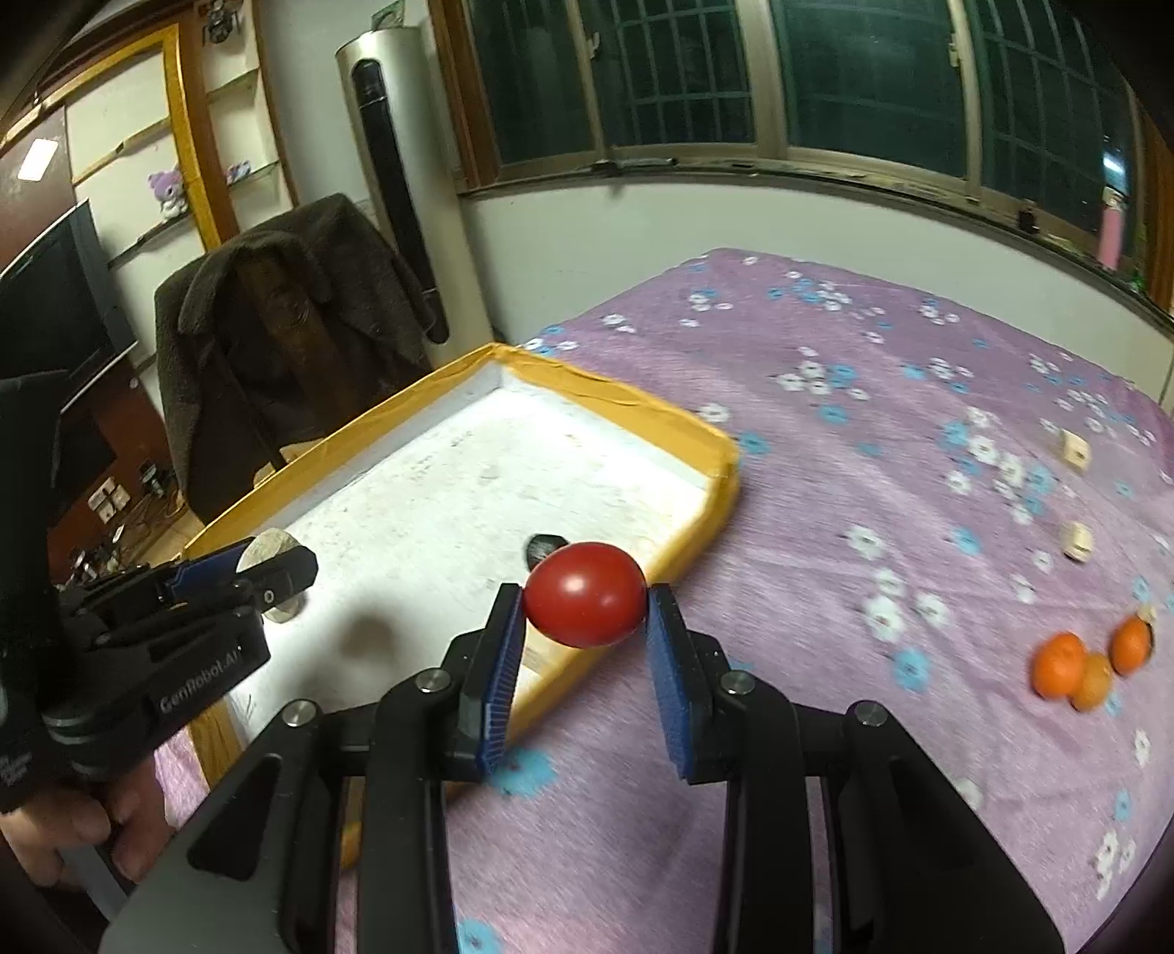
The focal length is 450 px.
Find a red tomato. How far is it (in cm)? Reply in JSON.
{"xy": [585, 597], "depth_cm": 10.0}
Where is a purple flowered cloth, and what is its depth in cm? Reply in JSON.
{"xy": [890, 561], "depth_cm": 19.4}
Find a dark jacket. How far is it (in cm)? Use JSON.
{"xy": [295, 326], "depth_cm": 73.0}
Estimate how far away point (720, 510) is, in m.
0.217
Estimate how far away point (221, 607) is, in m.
0.111
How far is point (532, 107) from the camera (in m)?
1.310
